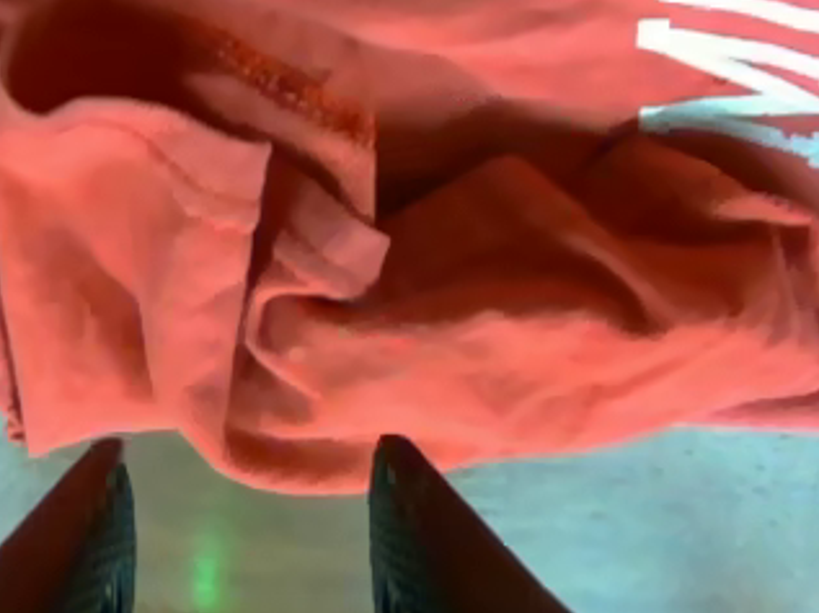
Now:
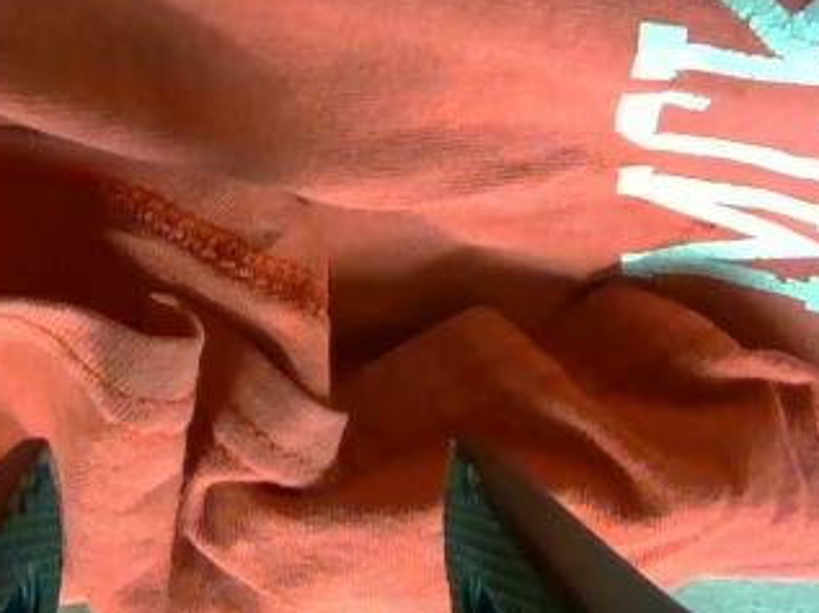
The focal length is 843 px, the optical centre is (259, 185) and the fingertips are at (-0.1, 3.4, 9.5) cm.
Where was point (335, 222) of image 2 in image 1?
[382, 69]
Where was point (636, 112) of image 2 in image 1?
out of view
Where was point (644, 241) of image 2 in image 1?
[661, 96]
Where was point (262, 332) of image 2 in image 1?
[316, 161]
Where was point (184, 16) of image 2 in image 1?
out of view
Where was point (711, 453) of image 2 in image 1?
[713, 283]
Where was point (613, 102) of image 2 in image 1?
out of view
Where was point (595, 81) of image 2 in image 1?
out of view
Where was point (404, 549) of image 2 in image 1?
[437, 357]
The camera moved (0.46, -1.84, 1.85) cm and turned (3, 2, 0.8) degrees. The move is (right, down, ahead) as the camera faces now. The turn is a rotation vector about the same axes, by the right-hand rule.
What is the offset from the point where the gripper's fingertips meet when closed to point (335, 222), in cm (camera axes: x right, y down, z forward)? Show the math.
Same point in image 1: (382, 69)
Lens distortion: small
Corrected for the turn = (382, 69) rotated by (-3, -2, -0.8) degrees = (350, 113)
Parallax in y = 113 - 222 = -109 px
Pixels from centre = 113 - 185 = -72 px
Depth = (focal length × move down - pixels from centre × move ahead) / parallax = (843 × (-1.84) - (-72) × 1.85) / (-109) = (-1551.12 - (-133.2)) / (-109) = -1417.92 / (-109) = 13.0 cm
Right of the camera = (x - centre x) × depth / focal length = (335 - 259) × 13.0 / 843 = 1.2 cm
Down from the camera = (y - centre y) × depth / focal length = (222 - 185) × 13.0 / 843 = 0.6 cm
From the fingertips = (right, down, depth) - fingertips = (1.2, 0.6, 13.0) - (-0.1, 3.4, 9.5) = (1.3, -2.8, 3.5) cm
Between the fingers? no
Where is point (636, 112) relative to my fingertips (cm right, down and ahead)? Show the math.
Same point in image 1: out of view, so can't triangulate
Estimated depth ≈ 11.2 cm
Right of the camera = (x - centre x) × depth / focal length = (636 - 259) × 11.2 / 843 = 5.0 cm
Down from the camera = (y - centre y) × depth / focal length = (112 - 185) × 11.2 / 843 = -1.0 cm
From the fingertips = (right, down, depth) - fingertips = (5.0, -1.0, 11.2) - (-0.1, 3.4, 9.5) = (5.1, -4.4, 1.7) cm
Between the fingers? no
